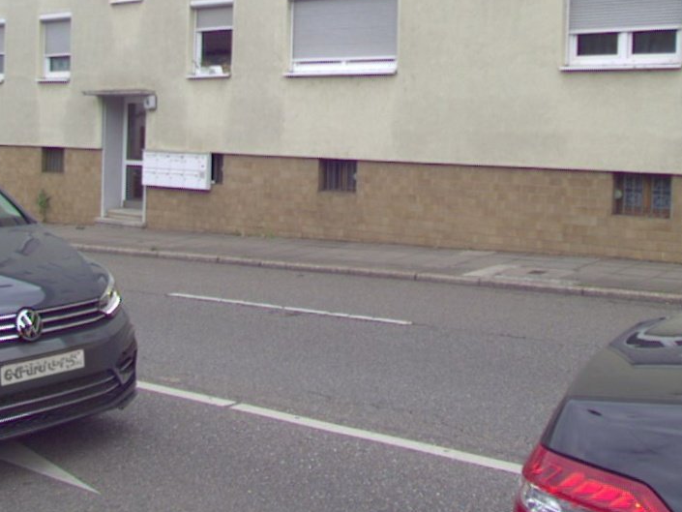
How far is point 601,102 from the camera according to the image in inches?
505

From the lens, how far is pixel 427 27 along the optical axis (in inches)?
562

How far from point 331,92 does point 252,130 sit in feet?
5.89

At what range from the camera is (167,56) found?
693 inches

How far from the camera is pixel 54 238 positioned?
5.14 metres

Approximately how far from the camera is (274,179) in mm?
16333

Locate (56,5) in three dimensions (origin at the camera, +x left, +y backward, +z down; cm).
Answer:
(594, -1947, -505)

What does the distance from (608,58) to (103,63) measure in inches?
402

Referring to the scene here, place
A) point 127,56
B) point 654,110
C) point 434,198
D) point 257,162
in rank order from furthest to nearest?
point 127,56, point 257,162, point 434,198, point 654,110

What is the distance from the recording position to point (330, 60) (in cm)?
1552

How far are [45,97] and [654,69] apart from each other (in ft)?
41.7

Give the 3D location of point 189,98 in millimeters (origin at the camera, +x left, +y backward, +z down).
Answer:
(2773, -17351, -2786)

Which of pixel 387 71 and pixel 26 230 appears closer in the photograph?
pixel 26 230

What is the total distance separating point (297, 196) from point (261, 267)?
107 inches

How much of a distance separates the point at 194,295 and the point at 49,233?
5215mm

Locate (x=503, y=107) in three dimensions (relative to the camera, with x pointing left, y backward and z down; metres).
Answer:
(-2.30, -13.67, -2.05)

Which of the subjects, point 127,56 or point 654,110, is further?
point 127,56

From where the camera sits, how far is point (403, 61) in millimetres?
14565

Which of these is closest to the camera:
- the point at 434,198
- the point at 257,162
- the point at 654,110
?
the point at 654,110

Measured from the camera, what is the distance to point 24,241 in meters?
5.03

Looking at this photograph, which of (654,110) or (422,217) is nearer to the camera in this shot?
(654,110)

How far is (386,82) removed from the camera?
14.8 m

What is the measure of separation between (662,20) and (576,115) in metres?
1.60
